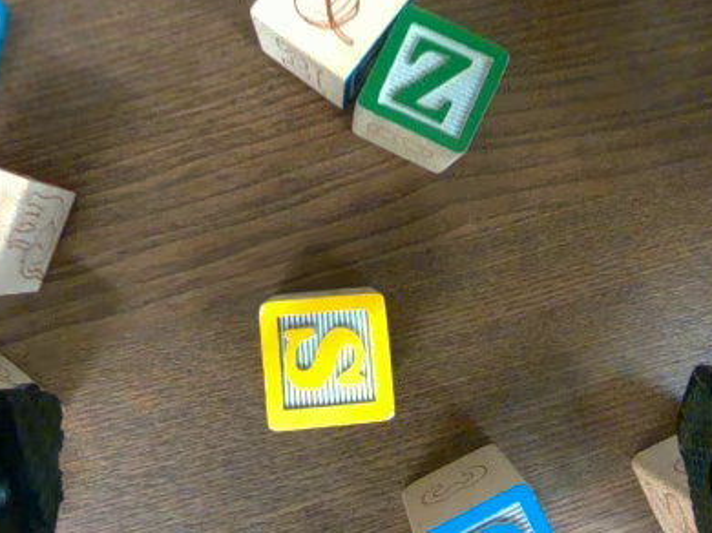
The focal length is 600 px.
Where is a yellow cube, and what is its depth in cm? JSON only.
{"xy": [324, 329], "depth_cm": 14.4}
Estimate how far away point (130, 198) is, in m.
0.179
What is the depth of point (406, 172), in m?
0.181
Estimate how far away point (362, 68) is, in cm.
16.1
